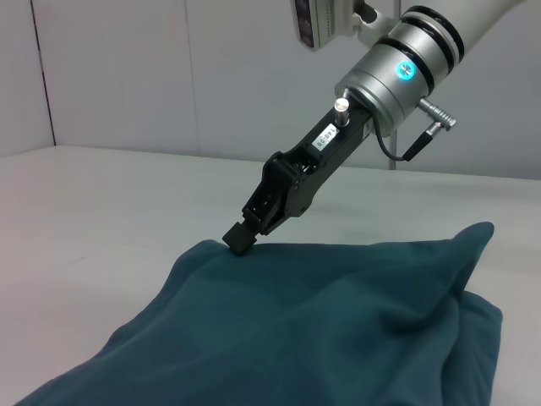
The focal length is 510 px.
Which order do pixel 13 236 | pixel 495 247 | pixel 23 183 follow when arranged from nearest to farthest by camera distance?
pixel 495 247
pixel 13 236
pixel 23 183

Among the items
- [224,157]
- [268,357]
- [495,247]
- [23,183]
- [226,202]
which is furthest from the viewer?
[224,157]

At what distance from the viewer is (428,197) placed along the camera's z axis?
2.227 feet

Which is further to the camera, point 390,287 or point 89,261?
point 89,261

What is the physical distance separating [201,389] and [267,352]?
49mm

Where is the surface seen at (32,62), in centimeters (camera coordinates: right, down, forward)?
(-48.9, -30.4, 109.5)

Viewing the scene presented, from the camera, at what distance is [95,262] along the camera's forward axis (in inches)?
20.31

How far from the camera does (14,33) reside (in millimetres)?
1054

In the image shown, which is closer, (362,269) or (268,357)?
(268,357)

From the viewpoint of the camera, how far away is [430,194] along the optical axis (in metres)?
0.687

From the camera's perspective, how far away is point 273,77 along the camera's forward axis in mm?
895

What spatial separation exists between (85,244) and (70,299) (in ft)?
0.440

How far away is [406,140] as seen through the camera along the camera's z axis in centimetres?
81.9

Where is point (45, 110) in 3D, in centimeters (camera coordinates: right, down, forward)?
(-47.9, -21.0, 113.4)

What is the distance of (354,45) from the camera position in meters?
0.814

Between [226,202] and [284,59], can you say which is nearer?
[226,202]

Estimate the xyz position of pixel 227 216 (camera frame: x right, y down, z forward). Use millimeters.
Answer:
(-47, 12, 646)

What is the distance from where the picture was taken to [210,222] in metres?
0.624

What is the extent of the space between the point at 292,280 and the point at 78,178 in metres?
0.563

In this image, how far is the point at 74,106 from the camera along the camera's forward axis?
111.4 centimetres

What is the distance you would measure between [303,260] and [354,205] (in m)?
0.230

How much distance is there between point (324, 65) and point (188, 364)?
639 millimetres

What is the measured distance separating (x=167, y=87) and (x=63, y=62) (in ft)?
0.857
